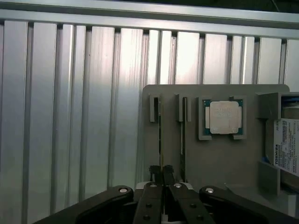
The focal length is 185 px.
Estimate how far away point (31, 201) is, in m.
0.26
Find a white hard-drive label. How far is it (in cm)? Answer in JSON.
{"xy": [286, 145], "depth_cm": 21.4}
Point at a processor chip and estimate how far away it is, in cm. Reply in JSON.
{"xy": [224, 116], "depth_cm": 24.2}
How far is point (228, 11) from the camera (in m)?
0.26
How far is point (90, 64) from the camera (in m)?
0.26
